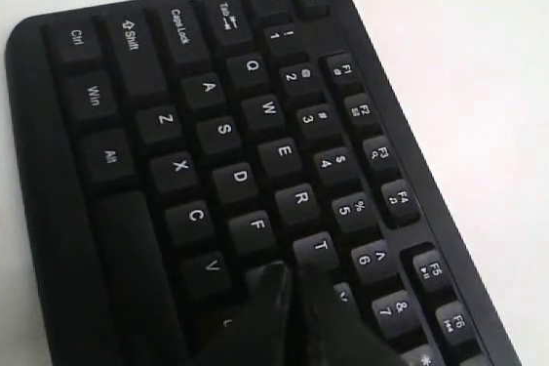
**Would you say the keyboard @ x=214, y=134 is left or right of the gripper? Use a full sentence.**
With respect to the fingers, the keyboard @ x=214, y=134 is located on the left.

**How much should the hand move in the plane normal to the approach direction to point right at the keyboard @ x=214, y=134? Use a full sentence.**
The in-plane displacement from the gripper axis to the keyboard @ x=214, y=134 amounts to 2.7 cm left and 3.1 cm up.

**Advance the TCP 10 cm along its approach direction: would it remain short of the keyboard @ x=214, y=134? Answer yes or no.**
no

